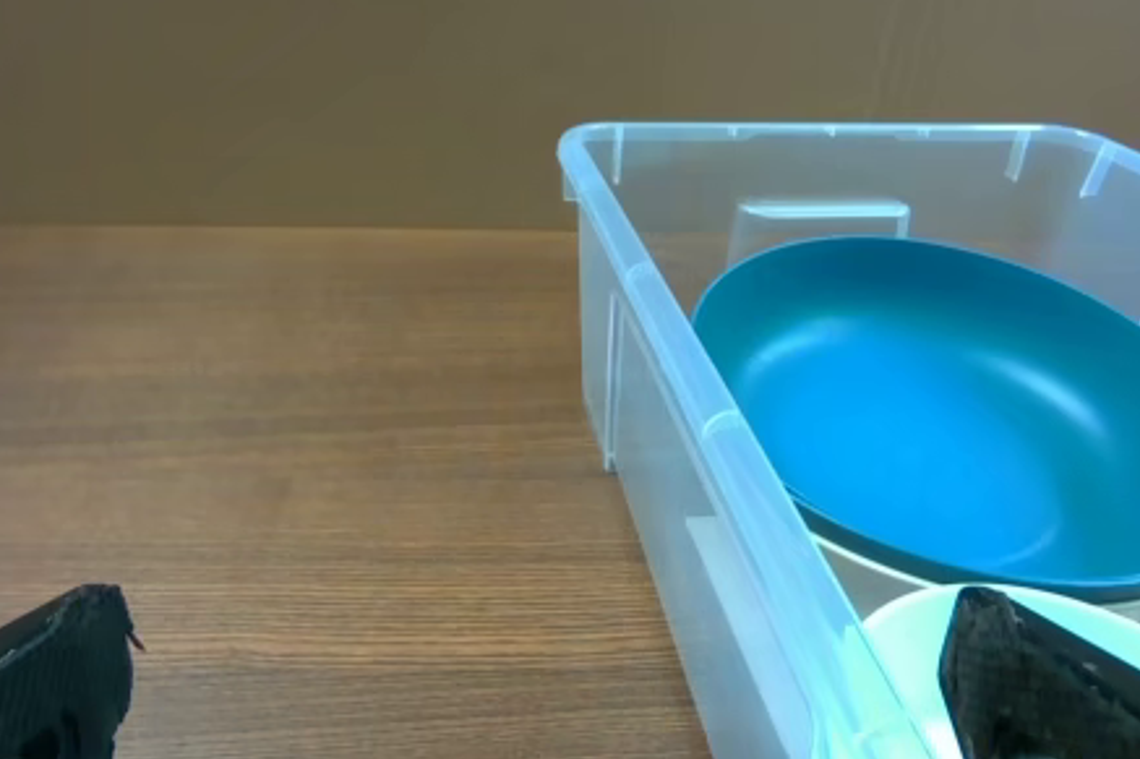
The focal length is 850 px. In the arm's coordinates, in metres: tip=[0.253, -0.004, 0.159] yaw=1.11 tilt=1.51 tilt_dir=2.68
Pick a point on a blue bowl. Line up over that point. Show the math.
Blue bowl: at (984, 418)
Going straight down, the gripper lands: below the image
Gap right in the image ≈ 0.206 m
Gap up in the image ≈ 0.244 m
Image right, in the arm's axes = (cos(yaw), sin(yaw)) = (cos(1.11), sin(1.11)) = (0.445, 0.896)
Image up, in the arm's axes = (-sin(yaw), cos(yaw)) = (-0.896, 0.445)
Move = gap right × image right + gap up × image up = 0.206 × (0.445, 0.896) + 0.244 × (-0.896, 0.445) = (-0.127, 0.293) m
Goal = tip + move = (0.253, -0.004) + (-0.127, 0.293) = (0.126, 0.289) m
Distance to move = √((-0.127)² + 0.293²) = 0.319 m
Lined up to begin with (within 0.02 m)? 0.319 ≥ 0.02, so no
